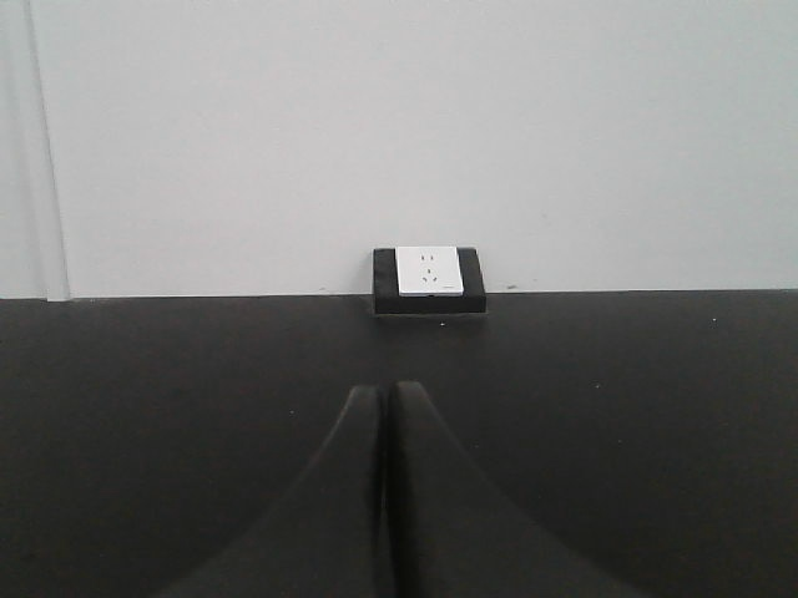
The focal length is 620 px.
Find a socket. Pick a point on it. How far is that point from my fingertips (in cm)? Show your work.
Where the fingertips would meet: at (387, 424), depth ≈ 12.0 cm
Socket: at (428, 270), depth ≈ 82.6 cm
Forward = object depth - fingertip depth = 82.6 - 12.0 = 70.6 cm
Right of the fingertips ≈ 5.6 cm
Down from the fingertips ≈ -3.0 cm
Straight-line distance = sqrt(forward^2 + right^2 + down^2) = sqrt(70.6^2 + 5.6^2 + (-3.0)^2) = 70.9 cm
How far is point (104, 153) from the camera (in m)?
0.811
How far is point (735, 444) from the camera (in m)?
0.506
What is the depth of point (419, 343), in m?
0.710
